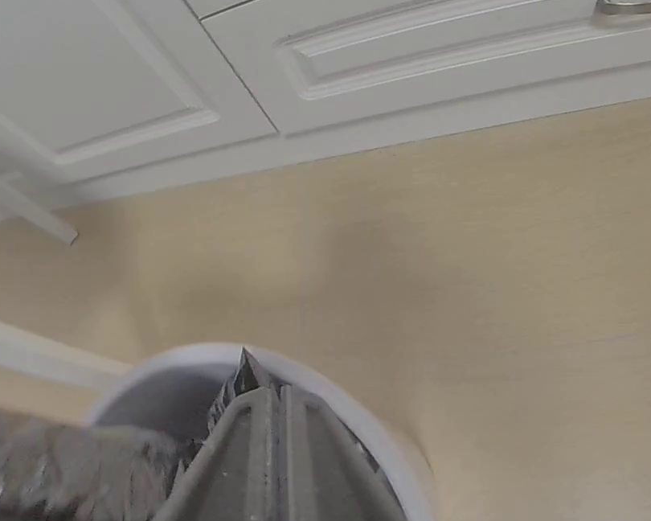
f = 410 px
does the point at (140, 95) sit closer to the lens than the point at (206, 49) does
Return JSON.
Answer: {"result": false}
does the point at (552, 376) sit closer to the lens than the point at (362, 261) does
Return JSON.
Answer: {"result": true}
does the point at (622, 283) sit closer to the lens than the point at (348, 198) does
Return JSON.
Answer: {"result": true}
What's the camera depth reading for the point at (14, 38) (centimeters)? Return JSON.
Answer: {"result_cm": 31.1}
